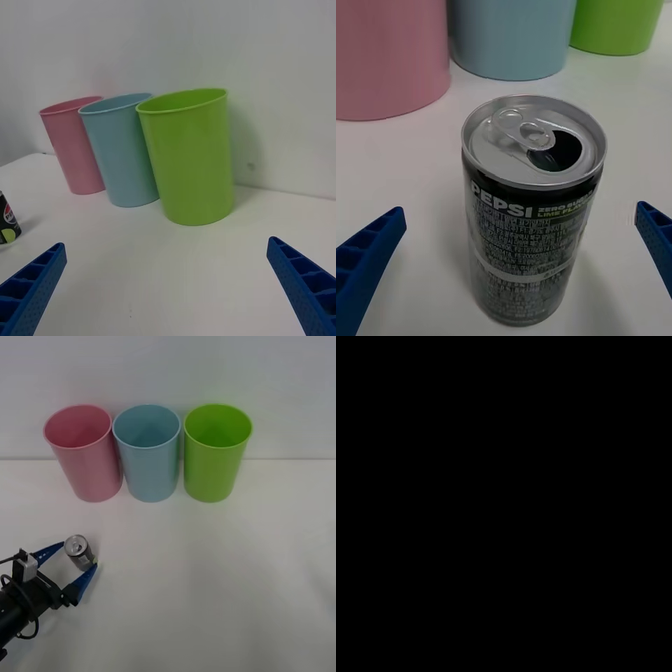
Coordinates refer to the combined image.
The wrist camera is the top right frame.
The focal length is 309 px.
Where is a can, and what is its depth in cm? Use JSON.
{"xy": [532, 220], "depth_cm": 10.1}
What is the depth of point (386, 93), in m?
0.270
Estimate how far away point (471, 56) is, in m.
0.350
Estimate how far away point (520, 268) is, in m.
0.118
